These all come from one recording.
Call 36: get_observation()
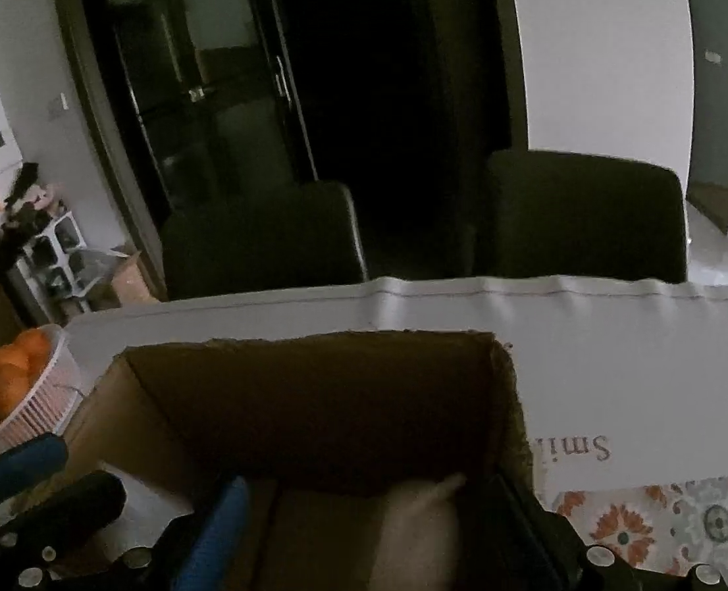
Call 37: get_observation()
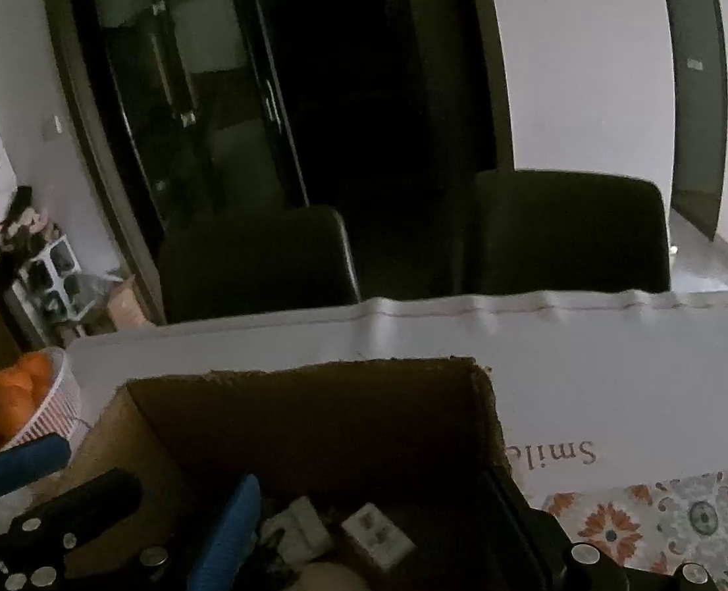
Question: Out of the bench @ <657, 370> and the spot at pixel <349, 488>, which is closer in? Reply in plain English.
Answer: In this photo, of the bench @ <657, 370> and the spot at pixel <349, 488>, the one closer to the camera is the spot at pixel <349, 488>.

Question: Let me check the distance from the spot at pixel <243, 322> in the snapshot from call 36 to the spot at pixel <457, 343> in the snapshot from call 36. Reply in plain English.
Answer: The straight-line distance between the spot at pixel <243, 322> in the snapshot from call 36 and the spot at pixel <457, 343> in the snapshot from call 36 is 38.2cm.

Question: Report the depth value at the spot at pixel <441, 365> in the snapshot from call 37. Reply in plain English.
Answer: The spot at pixel <441, 365> in the snapshot from call 37 appears at a camera distance of 19.5cm.

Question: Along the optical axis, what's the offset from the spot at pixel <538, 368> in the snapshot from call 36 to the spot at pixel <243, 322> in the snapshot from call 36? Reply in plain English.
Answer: The front-to-back separation from the spot at pixel <538, 368> in the snapshot from call 36 back to the spot at pixel <243, 322> in the snapshot from call 36 is 15.5cm.

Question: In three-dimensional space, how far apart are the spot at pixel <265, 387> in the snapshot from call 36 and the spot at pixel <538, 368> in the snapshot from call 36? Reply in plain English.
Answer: Going straight from the spot at pixel <265, 387> in the snapshot from call 36 to the spot at pixel <538, 368> in the snapshot from call 36 covers 25.6cm.

